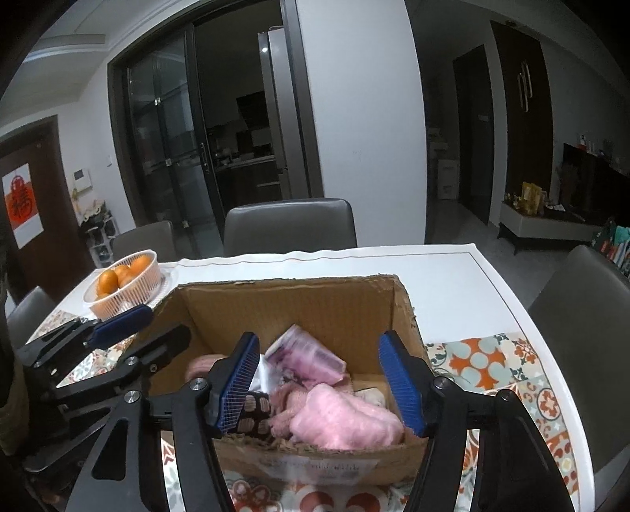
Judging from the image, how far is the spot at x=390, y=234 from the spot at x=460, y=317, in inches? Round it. 43 in.
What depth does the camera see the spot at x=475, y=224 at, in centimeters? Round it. 227 cm.
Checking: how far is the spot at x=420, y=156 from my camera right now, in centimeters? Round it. 110 cm.
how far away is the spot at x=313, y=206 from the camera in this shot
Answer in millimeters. 582 mm.
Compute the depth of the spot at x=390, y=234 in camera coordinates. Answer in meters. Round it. 1.37 m.
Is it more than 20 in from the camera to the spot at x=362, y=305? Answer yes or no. No.
